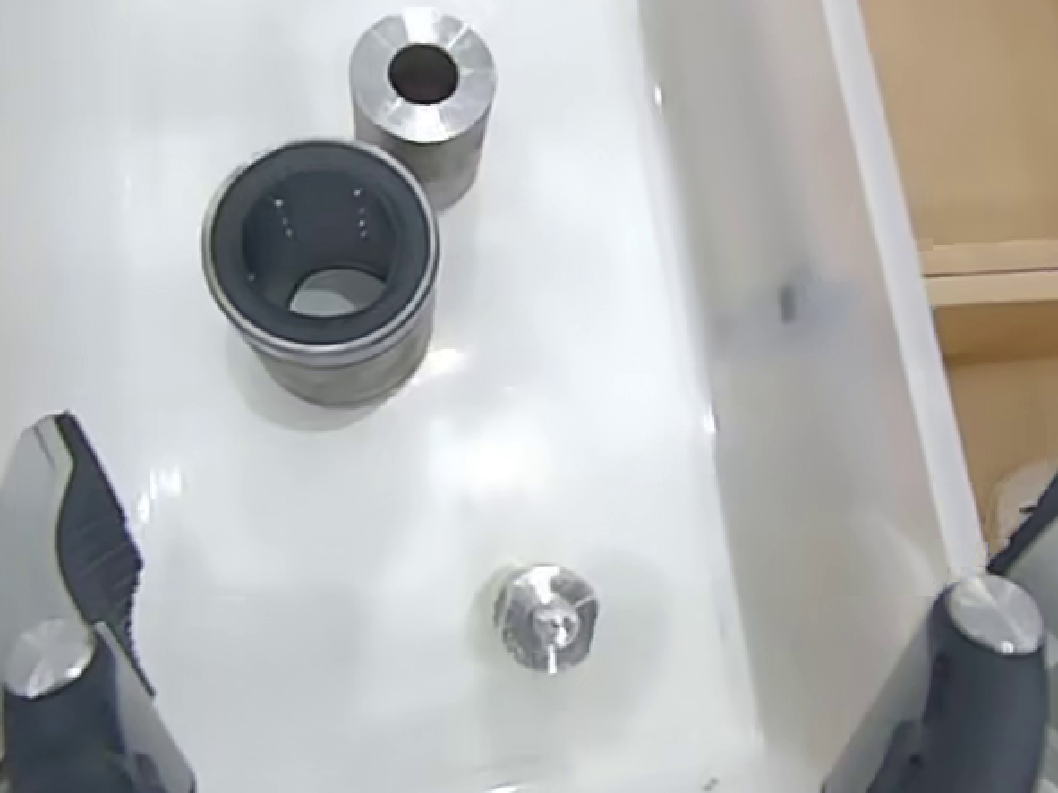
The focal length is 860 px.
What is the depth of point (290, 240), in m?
0.220
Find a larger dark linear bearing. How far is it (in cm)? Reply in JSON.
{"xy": [323, 235], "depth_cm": 22.7}
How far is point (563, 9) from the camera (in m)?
0.288
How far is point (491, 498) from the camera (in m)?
0.252
